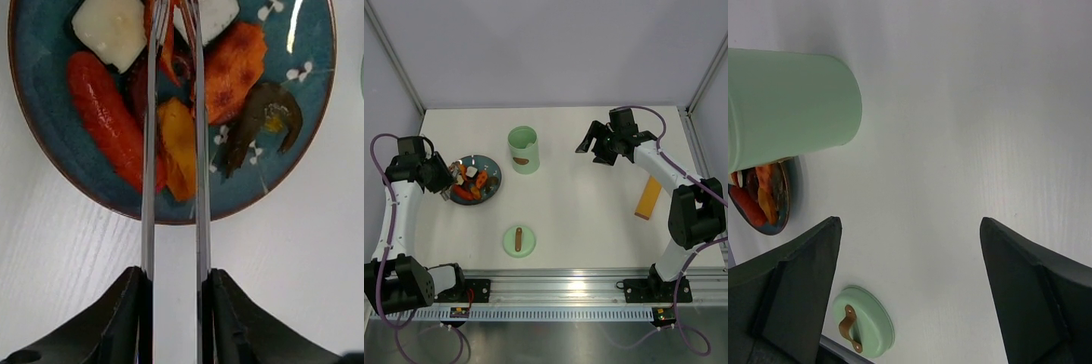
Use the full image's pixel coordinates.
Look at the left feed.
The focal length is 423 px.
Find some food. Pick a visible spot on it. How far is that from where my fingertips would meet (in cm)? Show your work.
Where the fingertips would meet: at (178, 279), depth ~ 14.9 cm
Food: at (108, 112), depth ~ 24.9 cm
Forward = object depth - fingertip depth = 24.9 - 14.9 = 10.0 cm
Right of the fingertips ~ -4.3 cm
Down from the fingertips ~ -8.5 cm
Total distance = sqrt(forward**2 + right**2 + down**2) = sqrt(10.0**2 + (-4.3)**2 + (-8.5)**2) = 13.8 cm
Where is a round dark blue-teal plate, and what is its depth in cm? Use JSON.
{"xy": [59, 112], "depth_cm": 25.4}
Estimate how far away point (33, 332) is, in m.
0.312
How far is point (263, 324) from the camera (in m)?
0.094
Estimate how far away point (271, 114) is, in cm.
29.9
